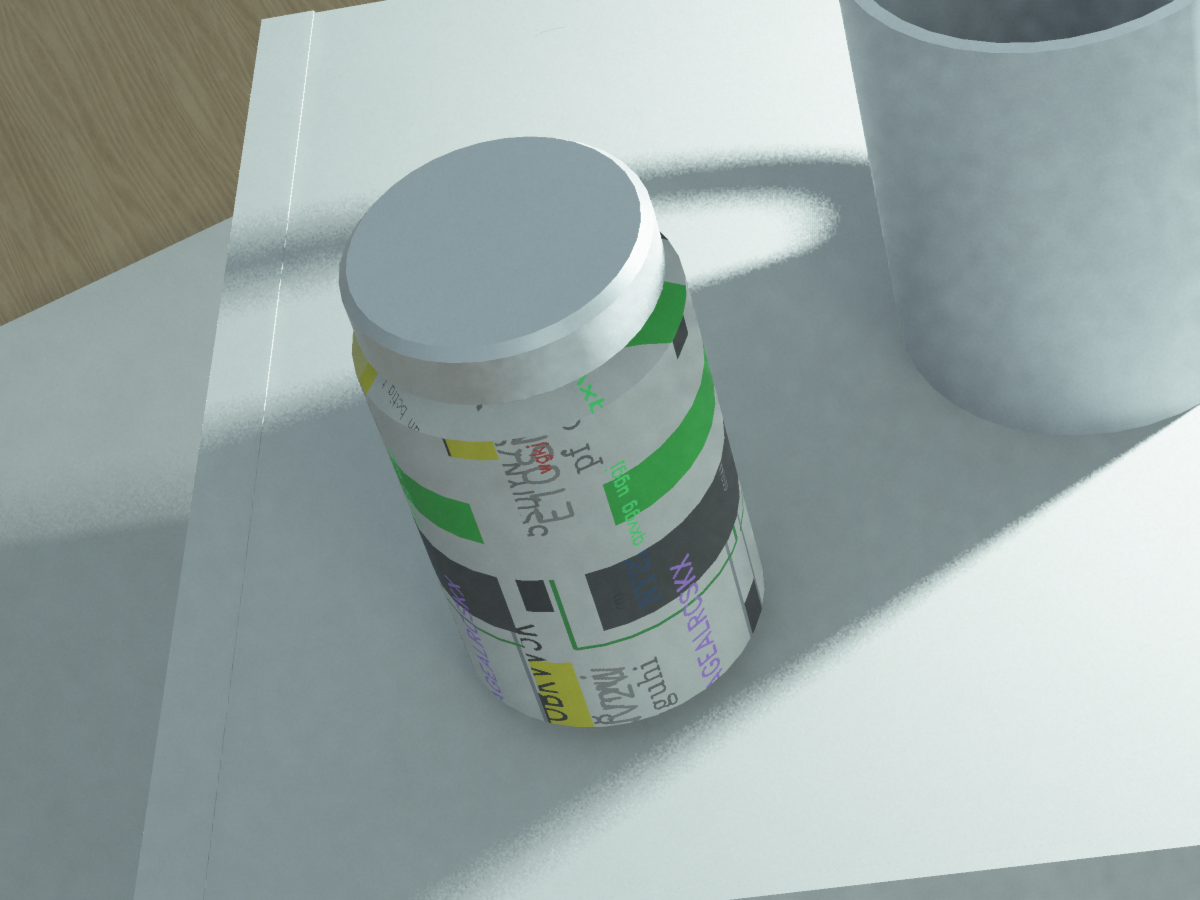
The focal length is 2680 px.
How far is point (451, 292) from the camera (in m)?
0.488
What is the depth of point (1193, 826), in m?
0.511
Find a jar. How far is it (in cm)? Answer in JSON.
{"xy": [555, 428], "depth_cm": 48.7}
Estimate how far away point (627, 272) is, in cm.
48.2
